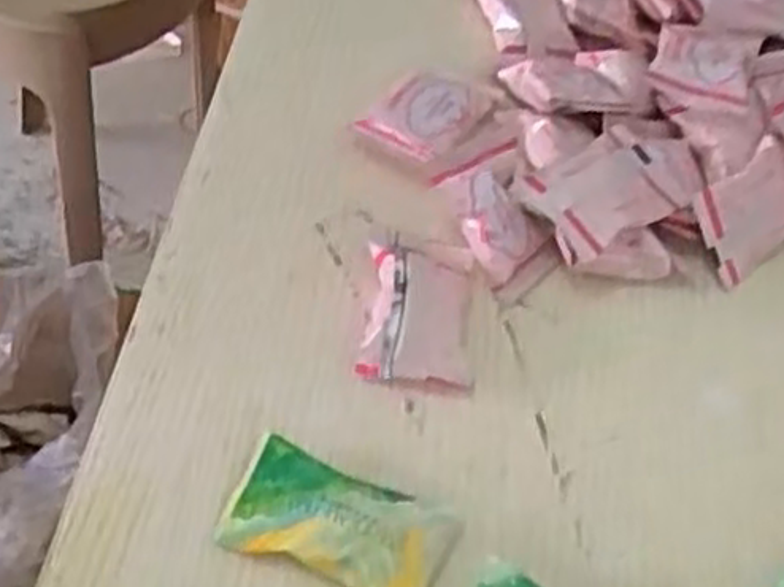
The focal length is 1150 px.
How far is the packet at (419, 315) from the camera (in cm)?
40.7
